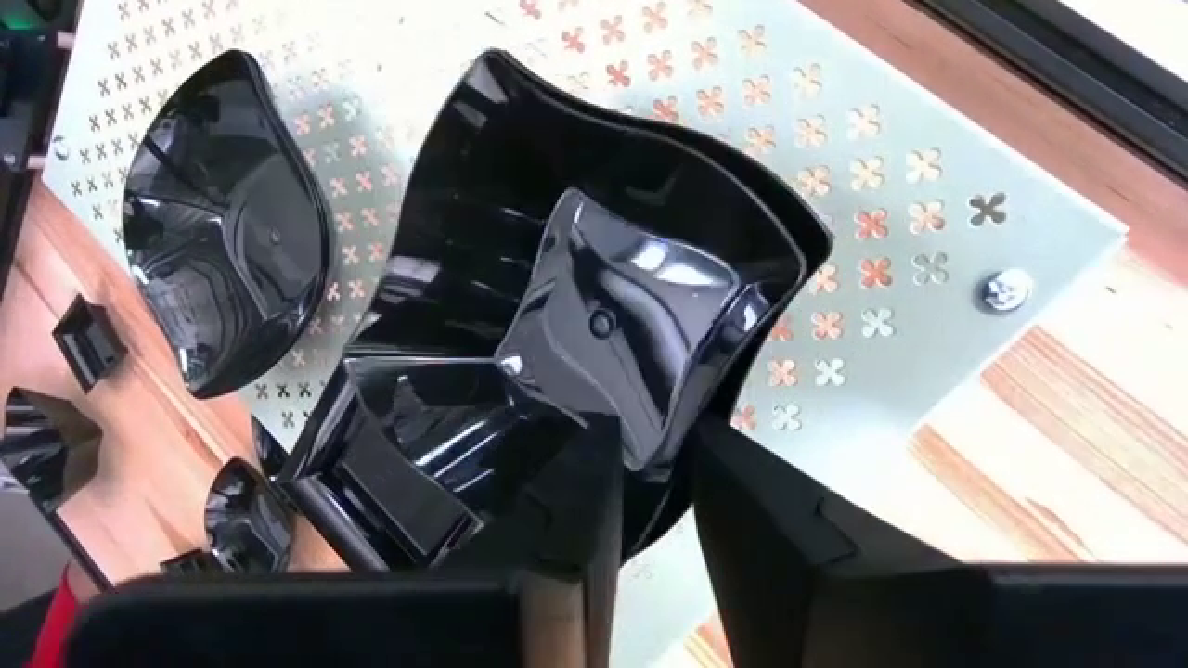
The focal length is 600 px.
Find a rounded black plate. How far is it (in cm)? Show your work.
Location: (221, 221)
Edge pixels: (165, 105), (285, 354)
Size in pixels = √((285 − 165)² + (354 − 105)²) = 276 px
Actual size ≈ 8.4 cm
Distance = focal length × actual size / size in pixels = 600 × 8.4 / 276 = 18.3 cm
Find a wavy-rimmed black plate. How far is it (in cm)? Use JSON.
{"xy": [613, 295], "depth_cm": 11.2}
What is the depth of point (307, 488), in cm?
19.5
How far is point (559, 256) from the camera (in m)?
0.118
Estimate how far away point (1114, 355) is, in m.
0.229
